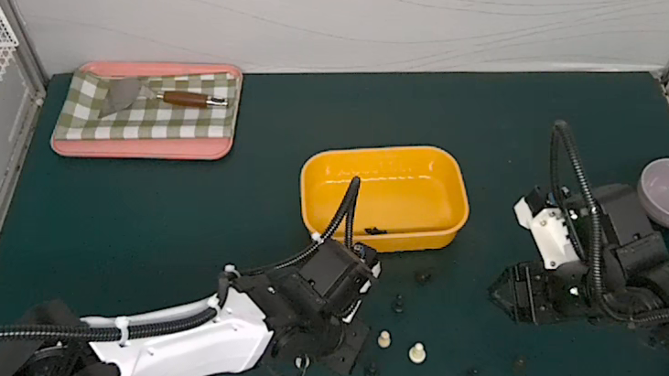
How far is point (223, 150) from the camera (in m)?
1.115
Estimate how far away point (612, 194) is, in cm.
62.1
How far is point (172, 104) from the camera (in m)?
1.177
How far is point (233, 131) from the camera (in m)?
1.150
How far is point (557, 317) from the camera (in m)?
0.713
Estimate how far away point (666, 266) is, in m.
0.578
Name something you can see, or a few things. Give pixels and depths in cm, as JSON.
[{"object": "pink tray", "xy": [110, 148], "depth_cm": 112.9}, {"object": "wooden handled spatula", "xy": [122, 91], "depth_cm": 120.7}, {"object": "green checkered cloth", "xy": [147, 115], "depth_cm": 117.3}]
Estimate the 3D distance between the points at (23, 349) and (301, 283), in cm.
29.1
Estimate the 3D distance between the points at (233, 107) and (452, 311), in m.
0.510
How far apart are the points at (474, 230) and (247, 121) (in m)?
0.435
